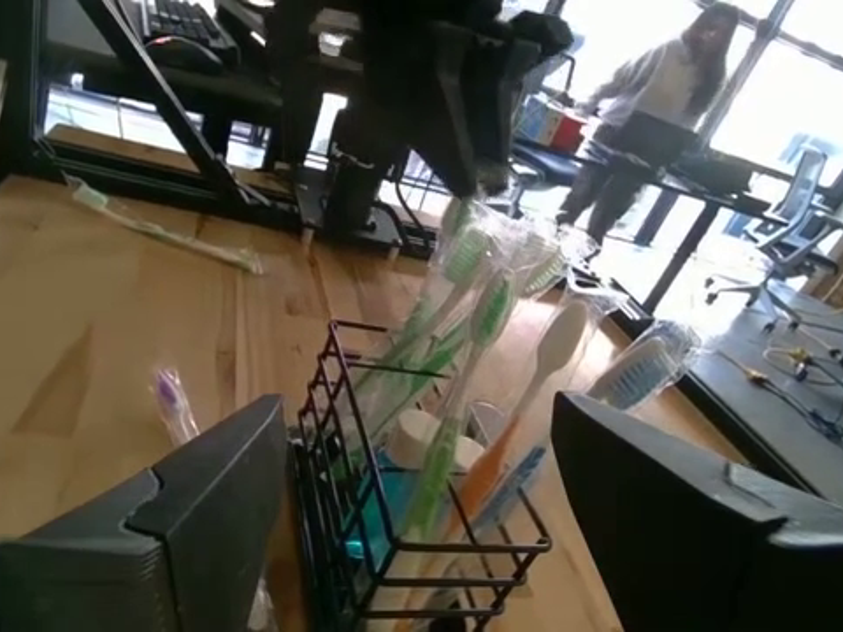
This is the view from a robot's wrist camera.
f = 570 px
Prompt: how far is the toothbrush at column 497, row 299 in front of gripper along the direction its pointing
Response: 4 in

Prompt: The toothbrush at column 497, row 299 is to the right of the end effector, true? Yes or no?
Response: Yes

